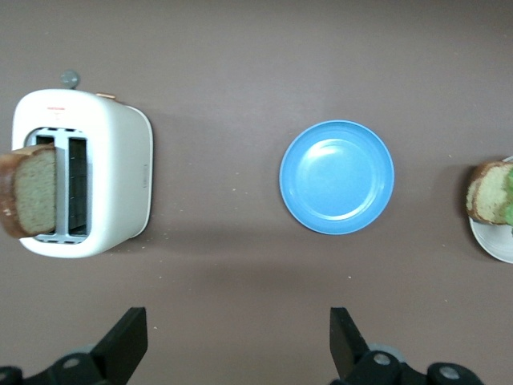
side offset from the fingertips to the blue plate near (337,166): Right: 6 inches.
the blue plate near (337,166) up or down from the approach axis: Up.
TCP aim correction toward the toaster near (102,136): Left: 7 inches, up: 5 inches.
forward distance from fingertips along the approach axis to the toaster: 9 inches.
